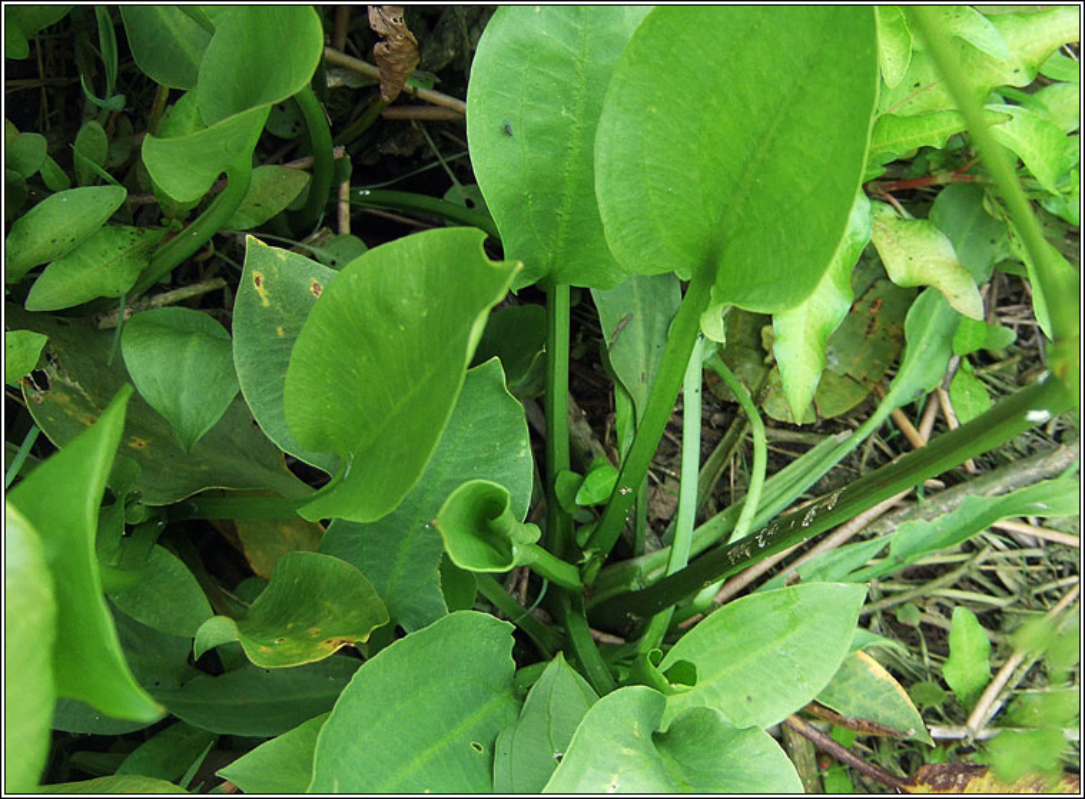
[request] What's the distance from my viewpoint to the dead stick near (842, 753)?
[reply] 614 mm
[request] Which object, the yellowing leaf near (923, 259) or the green leaf near (78, 566), has more distance to the camera?
[reply] The yellowing leaf
[request] Which one is farther, camera-wise: the point at (755, 639) or the point at (885, 424)?
[reply] The point at (885, 424)
[request] Please tell me the depth of the green stem near (683, 487) as seen from the camera.
[reply] 569 mm
